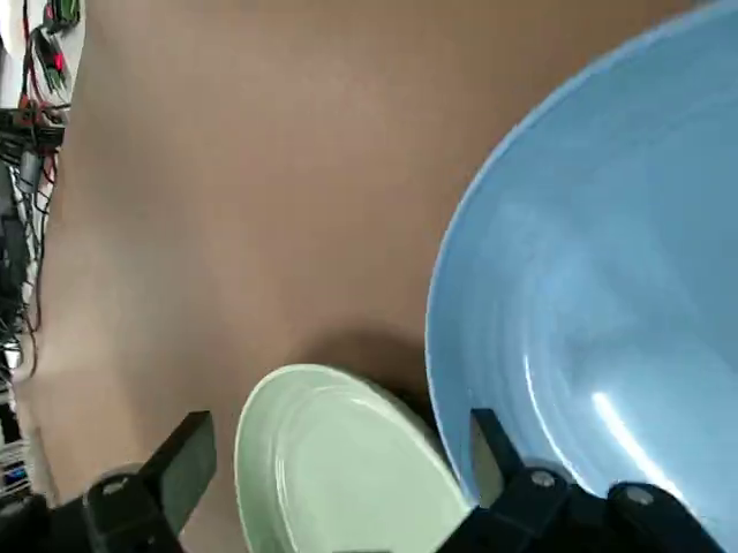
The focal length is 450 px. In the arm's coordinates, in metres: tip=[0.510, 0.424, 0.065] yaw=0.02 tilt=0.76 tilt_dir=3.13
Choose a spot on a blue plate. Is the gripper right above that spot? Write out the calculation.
Blue plate: pixel (582, 302)
Where the gripper would land: (452, 387)
Offset right in the picture ≈ 0.055 m
Offset up in the picture ≈ 0.045 m
Picture right, in the arm's axes = (cos(yaw), sin(yaw)) = (cos(0.02), sin(0.02)) = (1.000, 0.020)
Picture up, in the arm's axes = (-sin(yaw), cos(yaw)) = (-0.020, 1.000)
Move = offset right × picture right + offset up × picture up = 0.055 × (1.000, 0.020) + 0.045 × (-0.020, 1.000) = (0.054, 0.046) m
Target = tip + move = (0.510, 0.424) + (0.054, 0.046) = (0.564, 0.470) m
Distance to move = √(0.054² + 0.046²) = 0.071 m
Lined up (within 0.02 m)? 0.071 ≥ 0.02, so no
